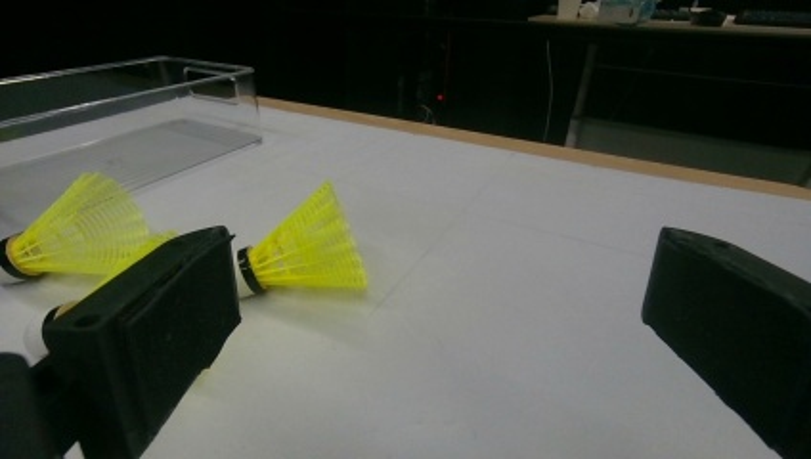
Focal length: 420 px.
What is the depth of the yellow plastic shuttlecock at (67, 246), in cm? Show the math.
Physical size ≈ 7.3 cm
Opposite edges: (28, 279), (128, 196)
Apparent size = √((128 − 28)² + (279 − 196)²) = 130 px
Depth = focal length × physical size / apparent size = 420 × 7.3 / 130 = 23.6 cm
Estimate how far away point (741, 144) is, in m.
1.130
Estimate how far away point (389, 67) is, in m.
1.400
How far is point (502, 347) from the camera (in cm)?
21.0
